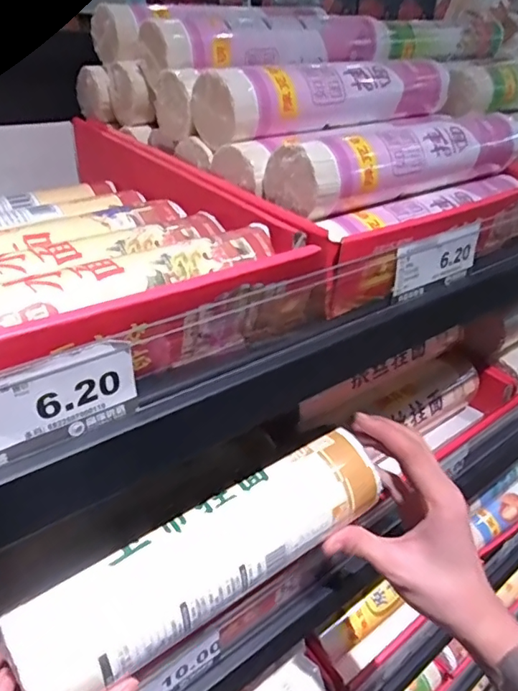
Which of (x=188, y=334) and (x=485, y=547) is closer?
(x=188, y=334)

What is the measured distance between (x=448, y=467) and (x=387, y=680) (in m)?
0.30

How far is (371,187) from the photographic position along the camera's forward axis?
32.7cm

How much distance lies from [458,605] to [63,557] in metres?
0.27

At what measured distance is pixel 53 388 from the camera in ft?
0.68

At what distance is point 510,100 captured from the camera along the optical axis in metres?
0.50

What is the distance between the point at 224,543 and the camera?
0.30m

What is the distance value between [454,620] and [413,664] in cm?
34.5

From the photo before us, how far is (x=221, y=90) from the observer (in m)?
0.33

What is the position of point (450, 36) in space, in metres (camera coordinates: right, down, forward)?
(0.219, -0.353, 0.585)

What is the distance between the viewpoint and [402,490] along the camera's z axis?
0.41 m

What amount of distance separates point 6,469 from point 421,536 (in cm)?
26.6

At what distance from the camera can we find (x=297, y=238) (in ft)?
0.98

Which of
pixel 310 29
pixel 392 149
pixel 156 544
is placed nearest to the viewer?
pixel 156 544

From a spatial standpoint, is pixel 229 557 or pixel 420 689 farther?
pixel 420 689

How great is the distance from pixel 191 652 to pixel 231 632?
0.03m

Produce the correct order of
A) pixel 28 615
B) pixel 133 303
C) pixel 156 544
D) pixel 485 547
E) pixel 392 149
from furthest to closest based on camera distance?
pixel 485 547 > pixel 392 149 > pixel 156 544 > pixel 28 615 > pixel 133 303

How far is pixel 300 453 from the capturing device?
0.35 m

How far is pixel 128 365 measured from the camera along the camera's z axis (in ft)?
0.74

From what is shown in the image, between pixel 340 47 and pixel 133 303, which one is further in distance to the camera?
pixel 340 47

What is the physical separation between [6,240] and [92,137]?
187 millimetres

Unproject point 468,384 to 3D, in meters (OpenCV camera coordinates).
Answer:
(0.231, 0.043, 0.566)

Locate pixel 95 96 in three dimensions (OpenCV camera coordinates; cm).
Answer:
(-14.3, -21.8, 44.8)
